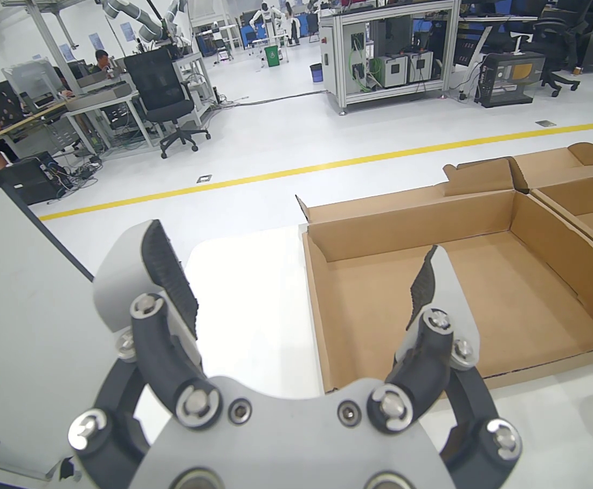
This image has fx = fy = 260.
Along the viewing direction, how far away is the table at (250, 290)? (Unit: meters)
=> 0.400
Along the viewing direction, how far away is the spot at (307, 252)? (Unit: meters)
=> 0.329
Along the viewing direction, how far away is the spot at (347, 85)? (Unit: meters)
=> 2.720
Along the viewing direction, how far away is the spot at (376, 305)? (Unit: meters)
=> 0.332
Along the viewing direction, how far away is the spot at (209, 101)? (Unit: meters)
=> 3.594
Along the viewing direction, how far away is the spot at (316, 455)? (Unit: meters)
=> 0.052
